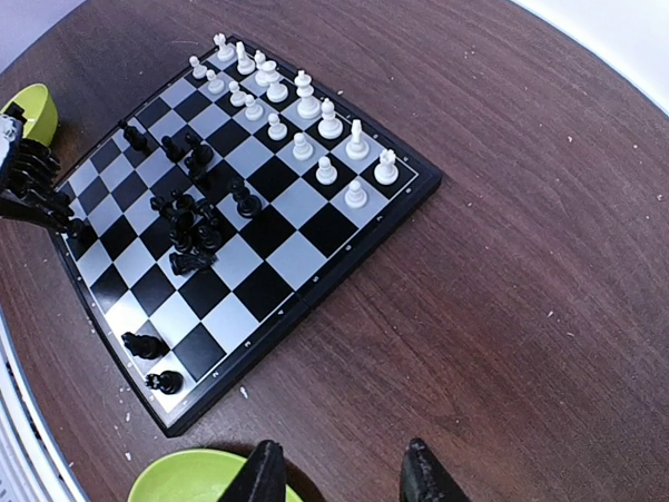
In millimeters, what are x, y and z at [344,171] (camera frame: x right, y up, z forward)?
(8, 60, 286)

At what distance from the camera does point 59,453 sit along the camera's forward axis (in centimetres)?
23.9

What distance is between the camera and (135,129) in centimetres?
31.2

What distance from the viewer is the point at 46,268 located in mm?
301

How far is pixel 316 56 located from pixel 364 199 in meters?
0.189

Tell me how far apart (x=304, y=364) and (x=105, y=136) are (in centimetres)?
30.1

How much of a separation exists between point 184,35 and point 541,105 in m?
0.420

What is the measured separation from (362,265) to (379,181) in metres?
0.064

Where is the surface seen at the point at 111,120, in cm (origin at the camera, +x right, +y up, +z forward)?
(-24.9, 14.6, 35.7)

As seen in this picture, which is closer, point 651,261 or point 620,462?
point 620,462

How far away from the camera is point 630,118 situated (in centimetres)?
30.6

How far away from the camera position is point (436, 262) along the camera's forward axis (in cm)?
27.2

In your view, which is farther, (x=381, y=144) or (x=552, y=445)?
(x=381, y=144)

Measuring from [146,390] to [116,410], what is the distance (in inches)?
1.89

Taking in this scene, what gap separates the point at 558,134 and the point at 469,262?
0.545 feet

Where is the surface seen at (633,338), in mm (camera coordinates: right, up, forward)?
(244, -71, 235)

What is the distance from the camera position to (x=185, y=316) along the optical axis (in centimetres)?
25.7

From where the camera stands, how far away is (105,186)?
0.305 m

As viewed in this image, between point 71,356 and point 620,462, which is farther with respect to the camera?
point 71,356

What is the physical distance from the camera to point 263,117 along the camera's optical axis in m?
0.312

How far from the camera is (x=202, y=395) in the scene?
0.237m

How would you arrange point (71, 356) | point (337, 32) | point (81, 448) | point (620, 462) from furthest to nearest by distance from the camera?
point (337, 32), point (71, 356), point (81, 448), point (620, 462)

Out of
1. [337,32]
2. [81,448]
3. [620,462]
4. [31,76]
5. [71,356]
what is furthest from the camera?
[31,76]
